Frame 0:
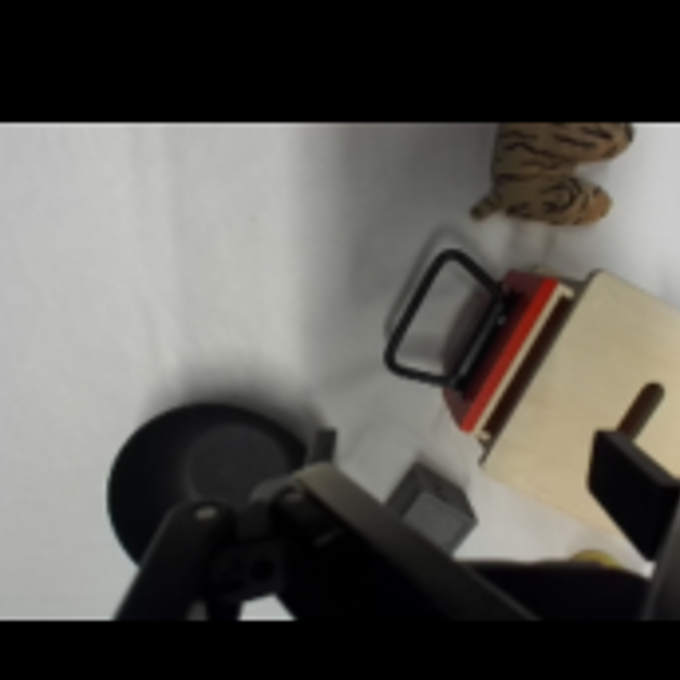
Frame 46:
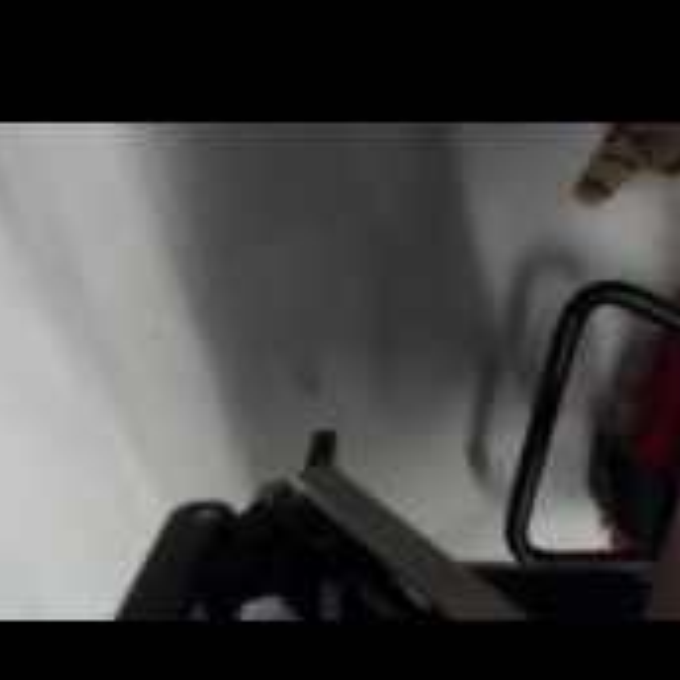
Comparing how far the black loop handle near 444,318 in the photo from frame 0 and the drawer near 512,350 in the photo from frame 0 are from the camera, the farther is the black loop handle.
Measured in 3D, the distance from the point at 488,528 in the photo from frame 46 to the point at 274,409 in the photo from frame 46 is 11.1cm.
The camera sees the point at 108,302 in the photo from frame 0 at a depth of 41.6cm.
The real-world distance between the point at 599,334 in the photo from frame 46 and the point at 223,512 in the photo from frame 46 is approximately 17.0cm.
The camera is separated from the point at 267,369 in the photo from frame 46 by 19.4cm.
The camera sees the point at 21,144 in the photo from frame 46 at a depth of 18.0cm.
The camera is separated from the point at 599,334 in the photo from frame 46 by 19.8cm.
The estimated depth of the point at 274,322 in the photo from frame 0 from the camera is 41.6cm.
